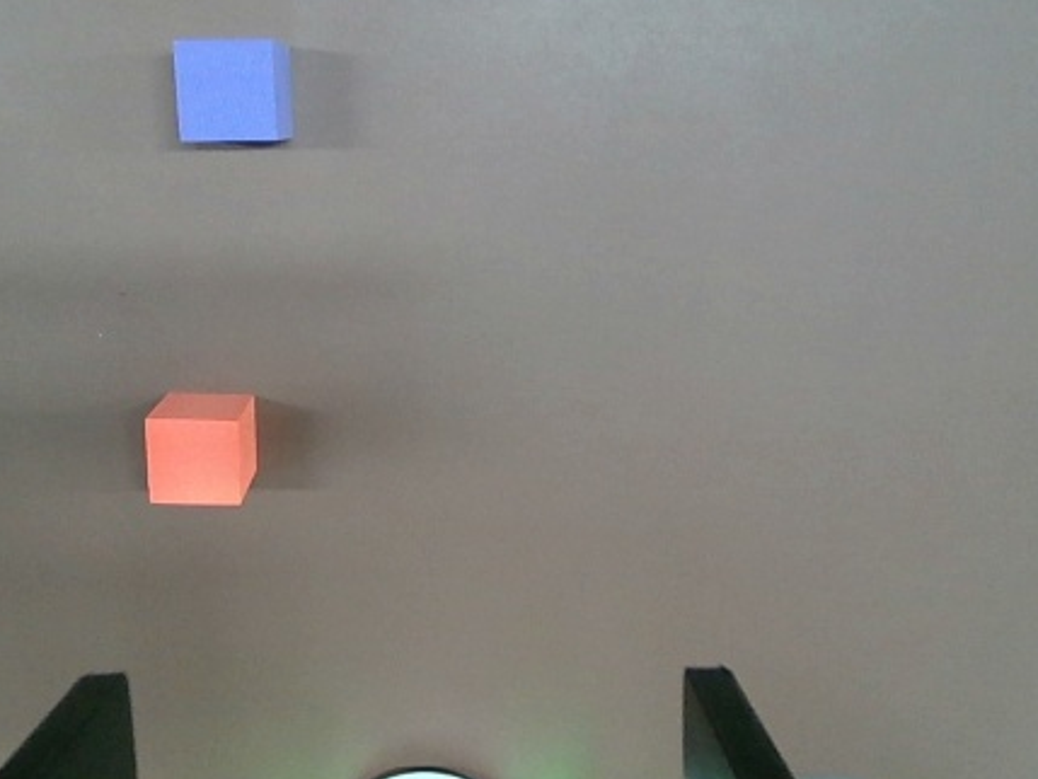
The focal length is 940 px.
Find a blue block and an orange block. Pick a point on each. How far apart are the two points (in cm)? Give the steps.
Blue block: pixel (231, 81), depth ≈ 56.5 cm
Orange block: pixel (199, 431), depth ≈ 62.1 cm
Gap in the image plane ≈ 22.0 cm
Depth gap = 62.1 − 56.5 = 5.6 cm
Distance = √(gap in the image plane² + depth gap²) = √(22.0² + 5.6²) = 22.7 cm
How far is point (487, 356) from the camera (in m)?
0.669
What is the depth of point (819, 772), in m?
0.760
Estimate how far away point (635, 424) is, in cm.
68.3
